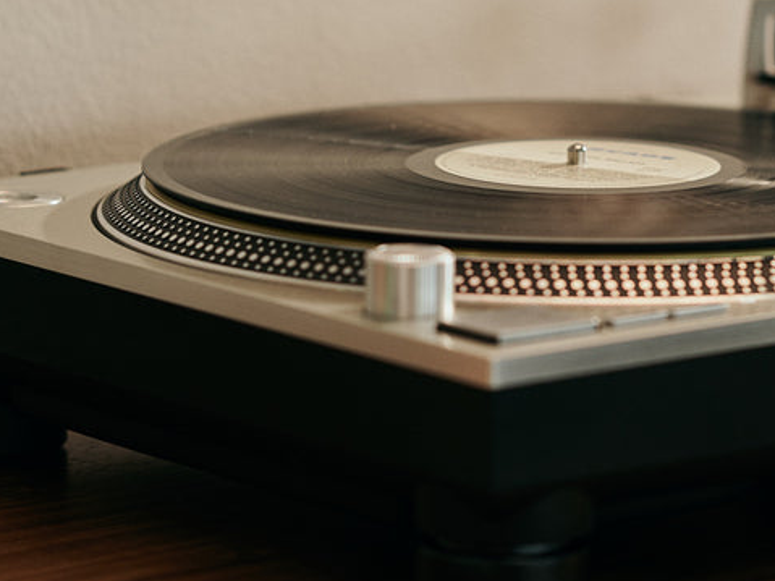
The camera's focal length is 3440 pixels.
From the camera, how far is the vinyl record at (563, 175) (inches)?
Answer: 48.5in.
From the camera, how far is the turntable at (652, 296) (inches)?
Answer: 43.8in.
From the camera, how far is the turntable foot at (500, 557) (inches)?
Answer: 43.1in.
